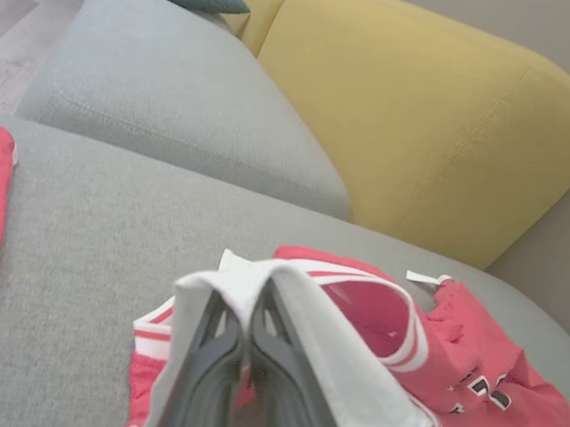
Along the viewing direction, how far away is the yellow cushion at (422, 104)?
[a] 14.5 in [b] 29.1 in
[b] 29.1 in
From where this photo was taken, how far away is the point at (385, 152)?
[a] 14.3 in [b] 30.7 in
[b] 30.7 in
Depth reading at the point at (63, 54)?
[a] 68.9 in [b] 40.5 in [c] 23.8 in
[c] 23.8 in
